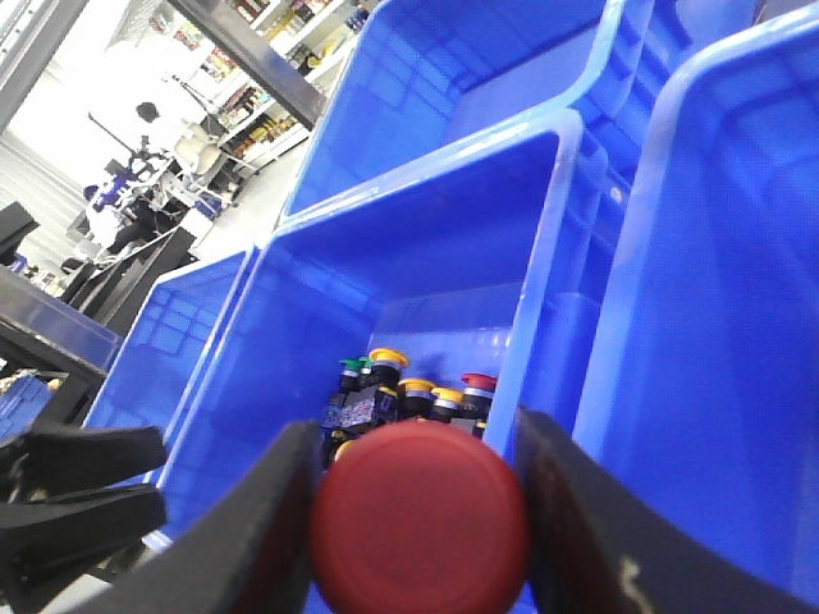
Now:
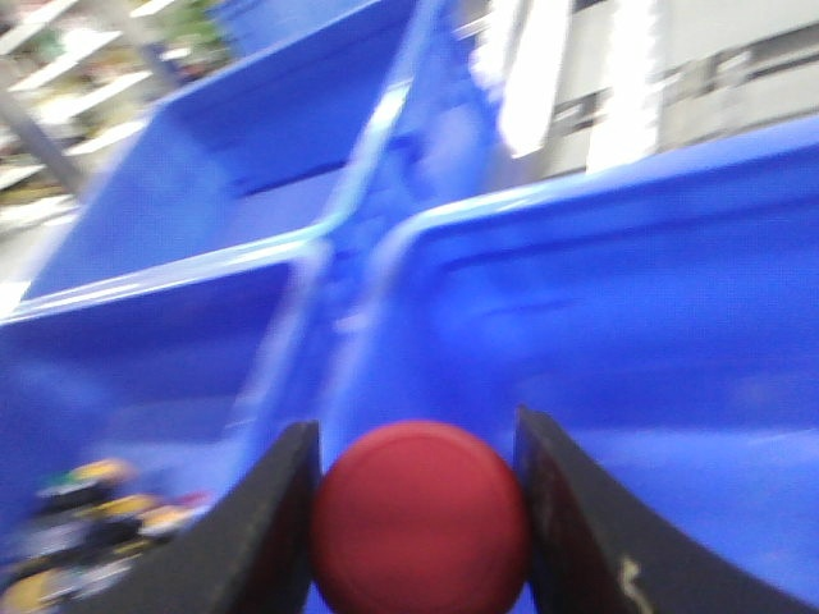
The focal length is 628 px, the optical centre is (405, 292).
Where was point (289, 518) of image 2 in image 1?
on the gripper
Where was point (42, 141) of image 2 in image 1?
[284, 68]
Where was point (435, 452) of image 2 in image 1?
moved
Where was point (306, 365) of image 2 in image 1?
[575, 241]
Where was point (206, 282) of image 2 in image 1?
[457, 170]
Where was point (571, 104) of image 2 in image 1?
out of view
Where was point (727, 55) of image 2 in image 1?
out of view
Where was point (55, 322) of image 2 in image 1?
[323, 229]
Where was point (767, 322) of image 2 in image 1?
out of view
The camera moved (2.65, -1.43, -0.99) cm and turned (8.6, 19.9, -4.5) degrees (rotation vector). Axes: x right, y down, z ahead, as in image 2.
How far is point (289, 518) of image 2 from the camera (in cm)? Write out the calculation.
In image 1: it moves with the camera, so can't triangulate
Depth ≈ 9.1 cm
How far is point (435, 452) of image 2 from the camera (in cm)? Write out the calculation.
In image 1: it moved, so can't triangulate
Depth ≈ 10.6 cm
